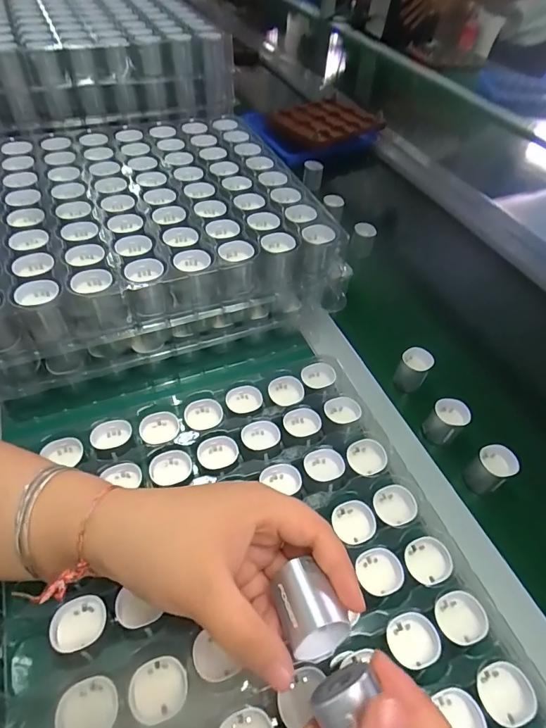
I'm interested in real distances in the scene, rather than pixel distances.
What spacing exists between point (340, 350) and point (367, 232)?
21.9 centimetres

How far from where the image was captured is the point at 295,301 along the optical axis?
1.396 feet

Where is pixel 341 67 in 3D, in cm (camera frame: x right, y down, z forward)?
(28.3, -122.1, 173.6)

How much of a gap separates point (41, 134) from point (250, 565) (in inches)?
19.83

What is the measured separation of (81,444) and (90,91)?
43.4 centimetres

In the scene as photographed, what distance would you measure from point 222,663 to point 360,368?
267mm

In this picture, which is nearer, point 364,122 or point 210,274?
point 210,274

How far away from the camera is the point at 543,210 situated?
2.600 feet

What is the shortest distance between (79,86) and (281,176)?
269 mm

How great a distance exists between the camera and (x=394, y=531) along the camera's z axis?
0.289 meters

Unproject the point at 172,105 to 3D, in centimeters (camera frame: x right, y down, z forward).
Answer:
(-13.0, -33.5, 54.7)

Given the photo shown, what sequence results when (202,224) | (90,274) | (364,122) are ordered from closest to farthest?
(90,274), (202,224), (364,122)

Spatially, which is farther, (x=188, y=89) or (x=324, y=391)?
(x=188, y=89)

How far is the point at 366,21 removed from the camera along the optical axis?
136.5 cm

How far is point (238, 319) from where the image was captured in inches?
16.06

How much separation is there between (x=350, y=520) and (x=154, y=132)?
1.560 feet

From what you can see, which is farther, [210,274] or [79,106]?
[79,106]

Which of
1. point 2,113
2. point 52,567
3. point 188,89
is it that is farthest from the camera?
point 188,89

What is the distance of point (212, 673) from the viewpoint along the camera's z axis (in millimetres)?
234

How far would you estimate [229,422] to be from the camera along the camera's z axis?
33.7cm

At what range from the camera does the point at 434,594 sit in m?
0.268

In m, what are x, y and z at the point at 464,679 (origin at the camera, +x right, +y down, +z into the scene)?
(0.109, 0.180, 0.240)

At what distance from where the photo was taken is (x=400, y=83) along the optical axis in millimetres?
1289
